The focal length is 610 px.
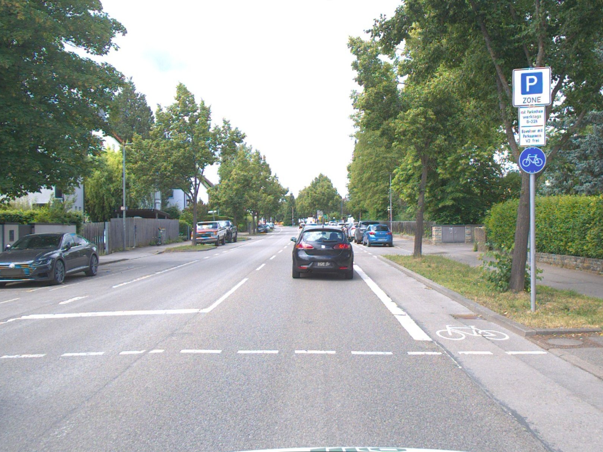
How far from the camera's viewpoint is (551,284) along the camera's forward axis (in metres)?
14.2

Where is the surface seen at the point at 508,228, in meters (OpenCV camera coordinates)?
(8.23, 0.09, 23.81)

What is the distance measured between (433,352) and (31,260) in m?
13.1

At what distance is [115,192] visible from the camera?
163ft

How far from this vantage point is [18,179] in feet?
67.2

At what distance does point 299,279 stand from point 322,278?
99 centimetres

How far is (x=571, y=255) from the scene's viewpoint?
1821 centimetres

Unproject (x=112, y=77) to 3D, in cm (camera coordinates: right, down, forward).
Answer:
(-679, -509, 2220)

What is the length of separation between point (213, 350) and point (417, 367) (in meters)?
2.48

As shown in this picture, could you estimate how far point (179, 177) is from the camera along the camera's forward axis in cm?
4034

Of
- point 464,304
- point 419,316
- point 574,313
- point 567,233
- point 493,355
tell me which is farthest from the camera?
point 567,233

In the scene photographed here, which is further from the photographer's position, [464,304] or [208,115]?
[208,115]

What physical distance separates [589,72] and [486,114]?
146 inches

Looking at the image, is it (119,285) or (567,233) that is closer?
(119,285)

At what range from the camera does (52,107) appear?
2345 cm

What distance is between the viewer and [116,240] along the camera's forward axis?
36.6 m

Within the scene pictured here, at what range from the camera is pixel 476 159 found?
127 feet

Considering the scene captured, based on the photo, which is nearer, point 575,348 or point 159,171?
point 575,348

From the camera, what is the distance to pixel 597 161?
97.7ft

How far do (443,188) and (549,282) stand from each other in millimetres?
27558

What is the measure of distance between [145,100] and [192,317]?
6928 cm

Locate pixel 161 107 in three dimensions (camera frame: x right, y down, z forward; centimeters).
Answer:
(-941, -759, 4136)

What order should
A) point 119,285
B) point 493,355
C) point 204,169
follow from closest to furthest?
point 493,355, point 119,285, point 204,169
